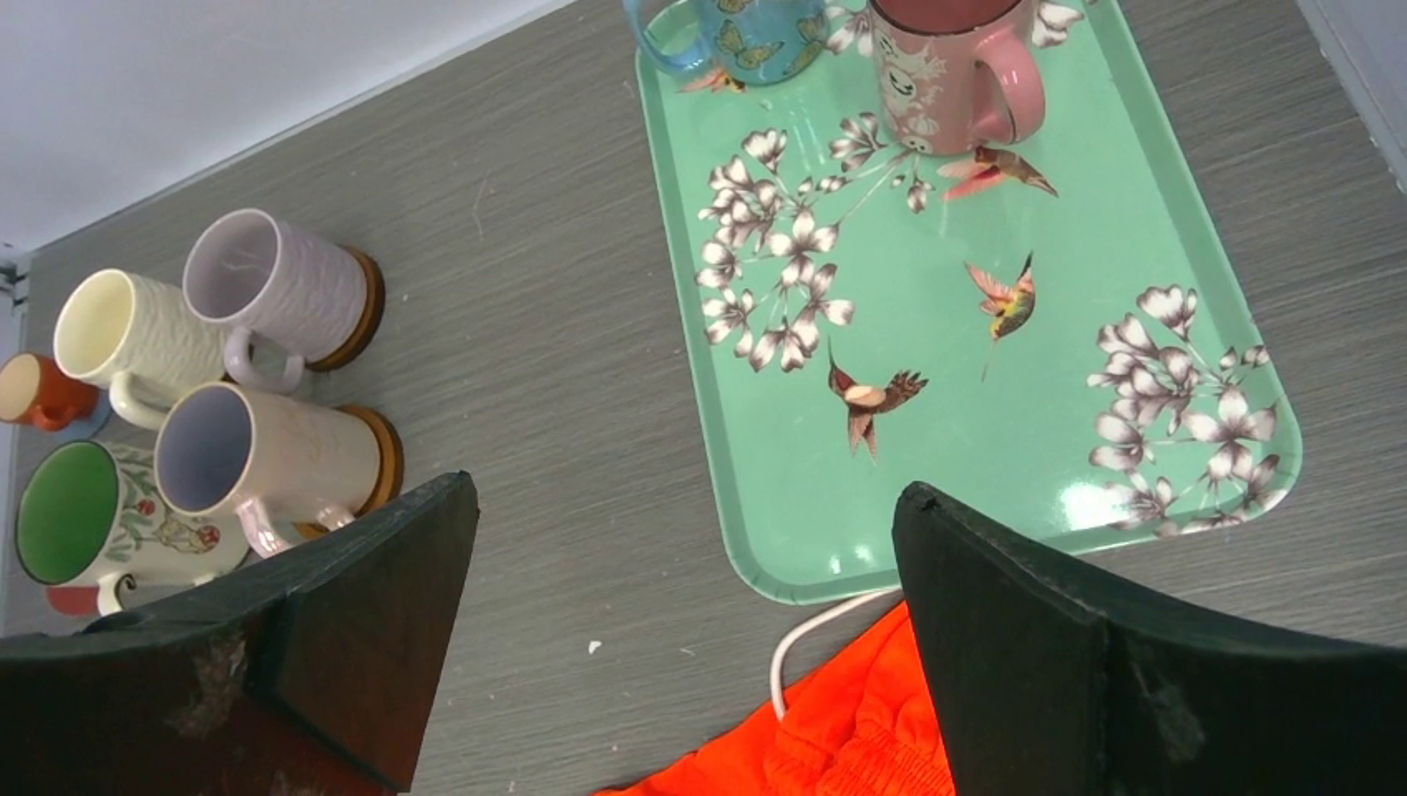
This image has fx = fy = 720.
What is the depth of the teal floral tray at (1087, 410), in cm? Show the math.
Actual size ≈ 31.1 cm
Edge pixels: (686, 328), (1213, 231)
Size in pixels = √((1213 − 686)² + (328 − 231)²) = 536 px
Depth = focal length × actual size ÷ size in pixels = 720 × 31.1 ÷ 536 = 41.8 cm
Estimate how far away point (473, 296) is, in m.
0.564
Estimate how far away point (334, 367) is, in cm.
59.0
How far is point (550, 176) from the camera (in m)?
0.565
